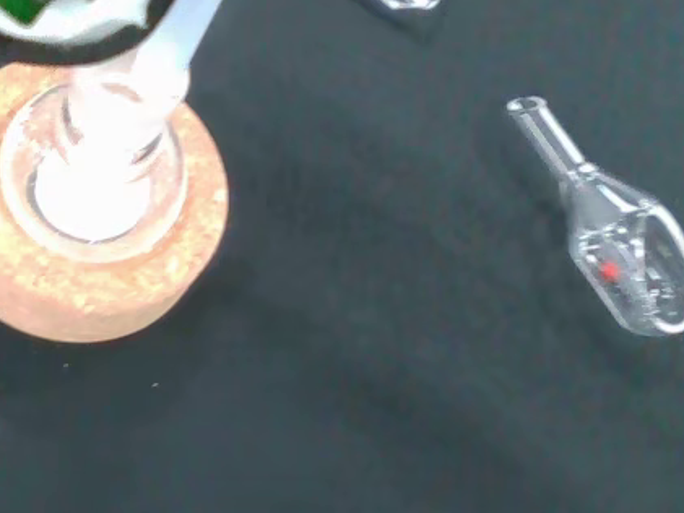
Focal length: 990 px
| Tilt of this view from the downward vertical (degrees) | 34 |
